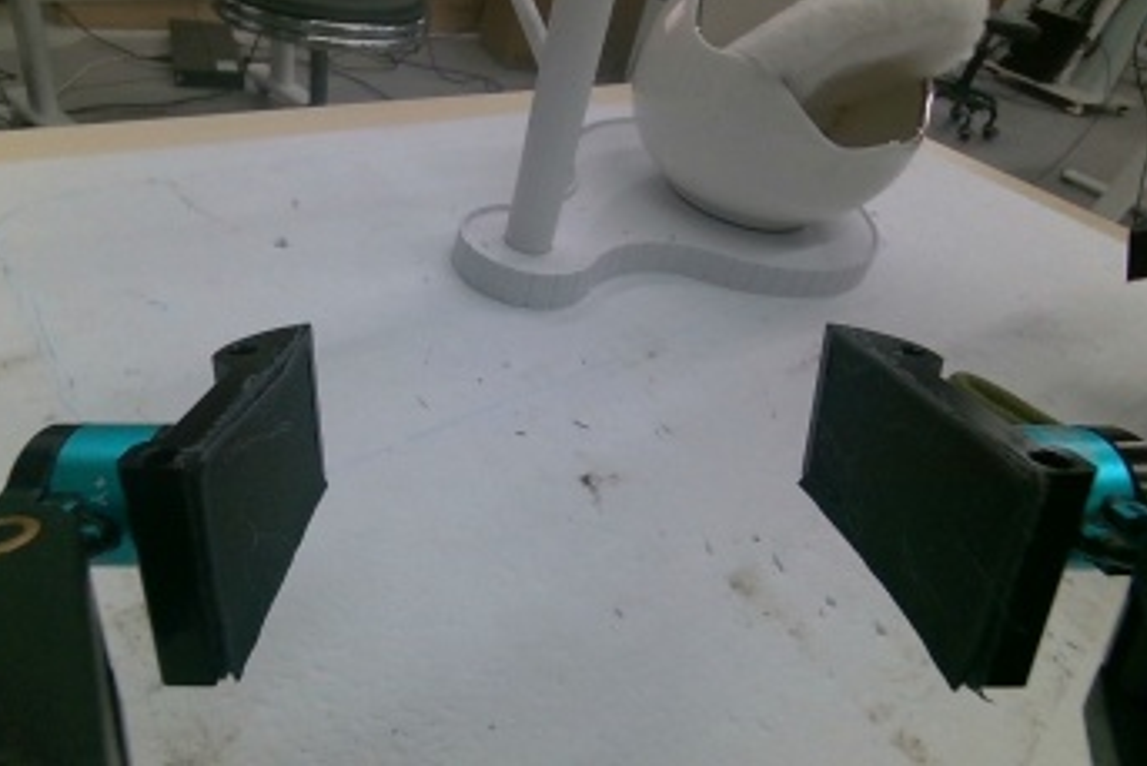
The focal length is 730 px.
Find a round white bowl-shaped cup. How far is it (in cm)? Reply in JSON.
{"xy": [770, 165], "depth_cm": 30.5}
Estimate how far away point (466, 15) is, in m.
2.657
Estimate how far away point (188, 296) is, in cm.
25.0
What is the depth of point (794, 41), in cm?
27.9
